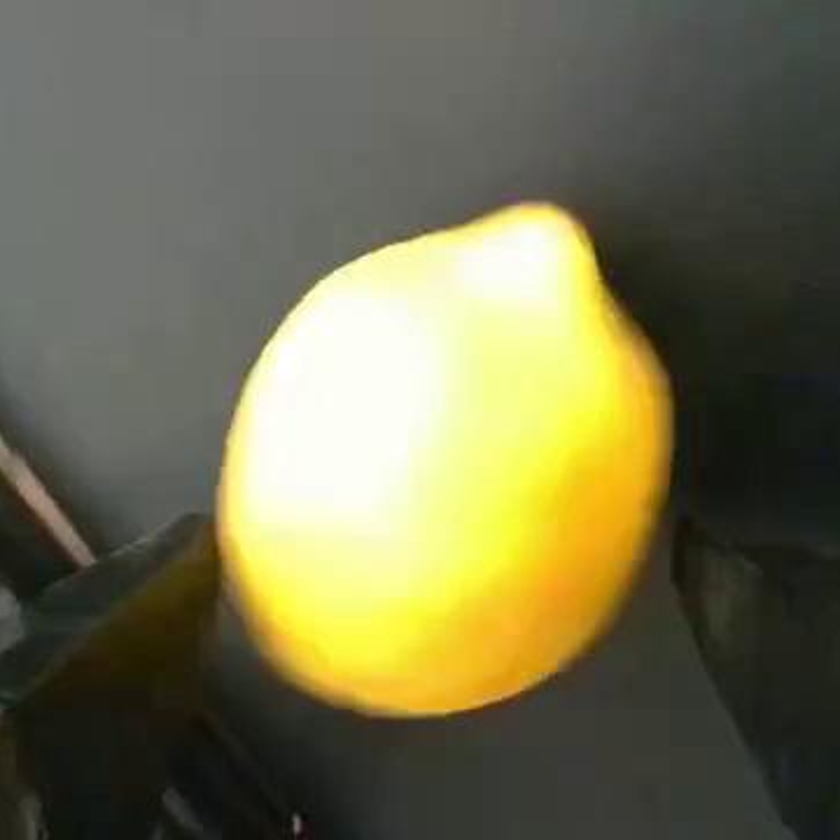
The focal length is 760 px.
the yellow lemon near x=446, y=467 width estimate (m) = 0.059
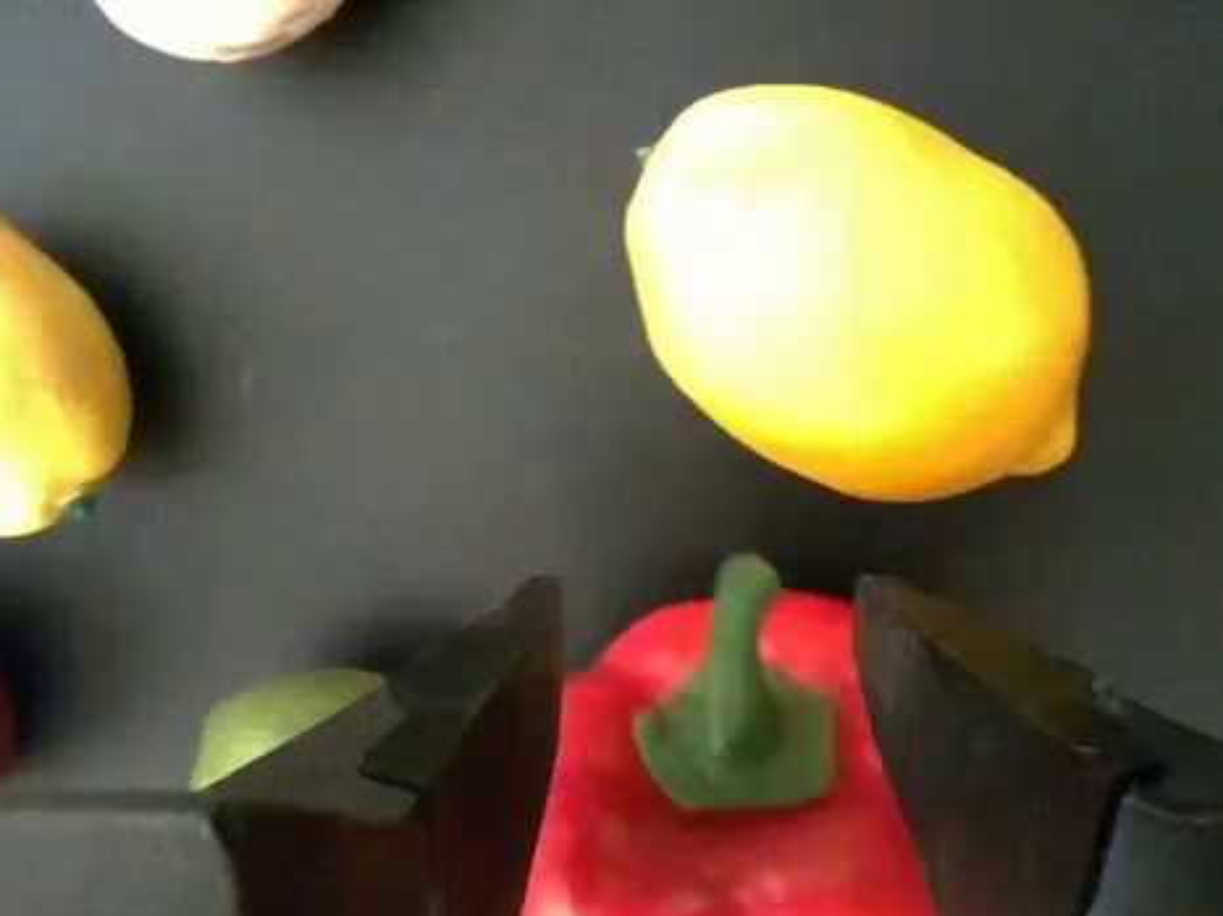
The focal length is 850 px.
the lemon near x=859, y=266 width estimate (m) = 0.044
